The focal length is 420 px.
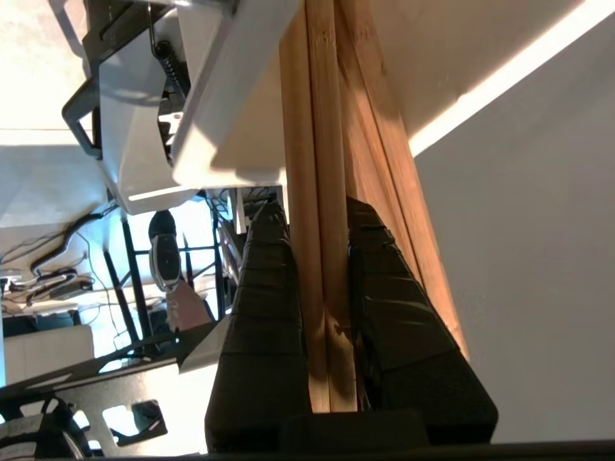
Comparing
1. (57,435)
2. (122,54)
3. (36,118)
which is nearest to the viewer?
(57,435)

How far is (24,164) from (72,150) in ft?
0.409

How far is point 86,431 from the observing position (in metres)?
0.401

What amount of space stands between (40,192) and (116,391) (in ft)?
3.197

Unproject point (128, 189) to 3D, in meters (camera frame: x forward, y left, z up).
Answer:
(0.784, 0.348, 0.079)

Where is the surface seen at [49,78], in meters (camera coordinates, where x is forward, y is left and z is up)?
(0.783, 0.506, 0.298)

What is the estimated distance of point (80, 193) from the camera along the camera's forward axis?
3.932ft

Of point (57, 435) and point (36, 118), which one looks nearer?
point (57, 435)

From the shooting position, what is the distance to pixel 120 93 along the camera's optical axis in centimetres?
57.6

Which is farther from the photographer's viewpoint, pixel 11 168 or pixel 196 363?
pixel 11 168

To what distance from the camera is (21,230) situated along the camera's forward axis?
129.6cm

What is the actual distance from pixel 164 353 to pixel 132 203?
523 mm

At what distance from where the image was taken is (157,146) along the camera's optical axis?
689 mm

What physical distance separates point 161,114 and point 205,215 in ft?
2.984

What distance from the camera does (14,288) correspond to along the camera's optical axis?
1.710m

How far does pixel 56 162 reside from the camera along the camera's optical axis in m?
1.032

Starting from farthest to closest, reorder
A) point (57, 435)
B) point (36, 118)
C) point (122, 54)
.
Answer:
1. point (36, 118)
2. point (122, 54)
3. point (57, 435)

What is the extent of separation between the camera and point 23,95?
31.62 inches

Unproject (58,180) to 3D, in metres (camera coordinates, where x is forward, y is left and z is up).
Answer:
(1.105, 0.689, 0.137)

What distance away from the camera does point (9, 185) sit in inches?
41.61

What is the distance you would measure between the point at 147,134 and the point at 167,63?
16.8 centimetres

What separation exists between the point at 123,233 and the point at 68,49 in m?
0.855

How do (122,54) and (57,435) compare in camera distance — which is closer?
(57,435)
